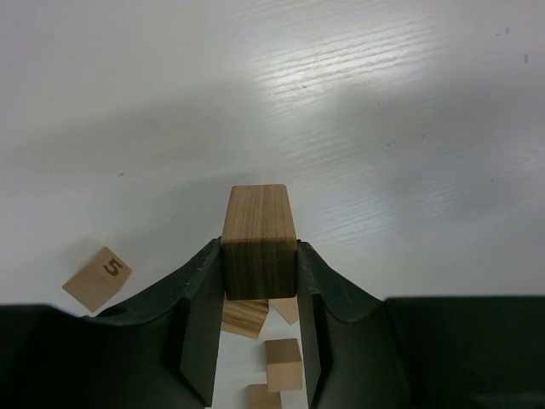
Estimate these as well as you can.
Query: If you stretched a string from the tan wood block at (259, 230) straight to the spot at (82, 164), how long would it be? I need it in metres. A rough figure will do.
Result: Around 0.18 metres
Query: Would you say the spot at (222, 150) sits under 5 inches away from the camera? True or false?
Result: False
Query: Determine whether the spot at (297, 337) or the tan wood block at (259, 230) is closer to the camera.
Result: The tan wood block at (259, 230)
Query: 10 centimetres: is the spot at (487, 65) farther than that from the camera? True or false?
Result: True
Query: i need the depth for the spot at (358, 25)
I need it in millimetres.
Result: Around 230 millimetres
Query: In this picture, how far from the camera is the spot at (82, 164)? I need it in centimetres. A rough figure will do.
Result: Around 24 centimetres
